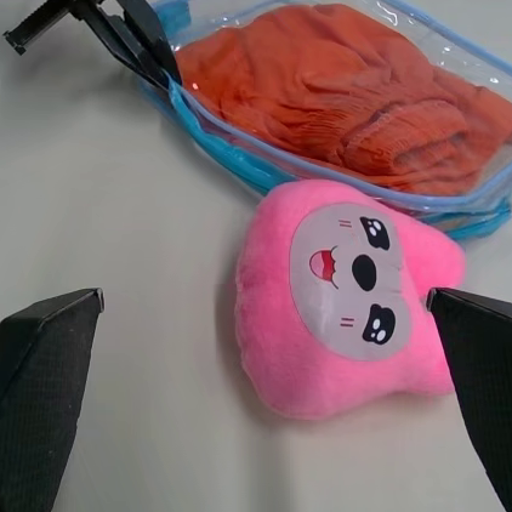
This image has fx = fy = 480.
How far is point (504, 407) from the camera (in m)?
0.07
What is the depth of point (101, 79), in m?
0.34
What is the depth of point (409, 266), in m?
0.21
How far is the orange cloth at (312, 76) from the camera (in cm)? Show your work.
Physical span ≈ 20.0 cm
Edges: (219, 30), (485, 163)
Span in the image = √((485 - 219)² + (163 - 30)²) = 297 px
Depth = focal length × physical span / span in the image = 480 × 20.0 / 297 = 32.3 cm
